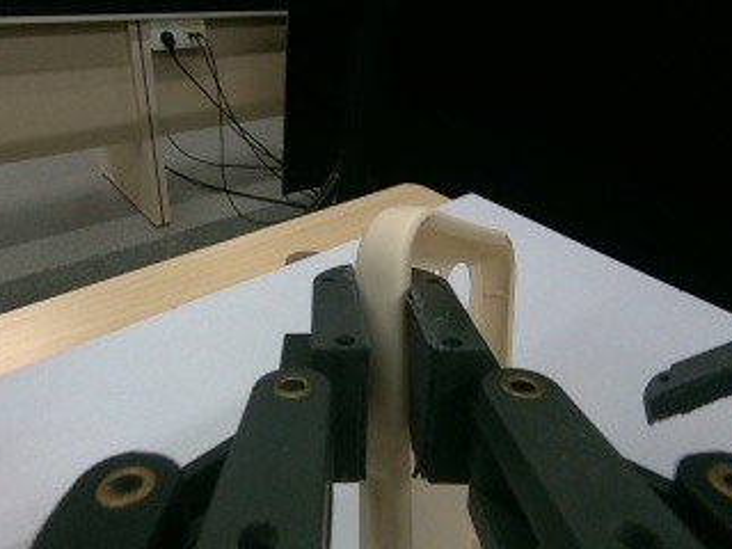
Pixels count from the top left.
What depth does the camera see the point at (408,390) at?
Options: 4 cm | 6 cm | 14 cm | 9 cm
Answer: 9 cm
Which of the point at (78,90) and the point at (630,280) is at the greater distance from the camera?
Options: the point at (630,280) | the point at (78,90)
Answer: the point at (78,90)
How far off is the point at (264,28) from the point at (630,280)?
Options: 150 cm | 343 cm | 227 cm | 519 cm
Answer: 150 cm
